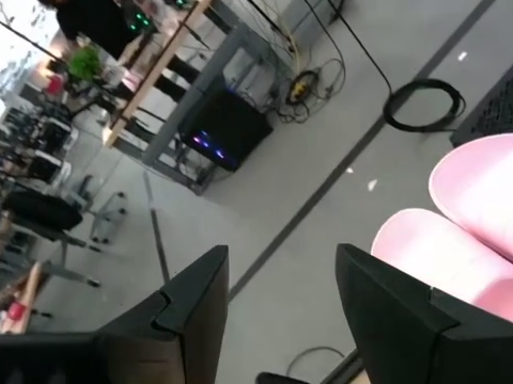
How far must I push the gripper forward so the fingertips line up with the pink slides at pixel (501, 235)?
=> 11.2 centimetres
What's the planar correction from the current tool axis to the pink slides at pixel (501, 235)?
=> right: 16.1 centimetres and down: 4.9 centimetres
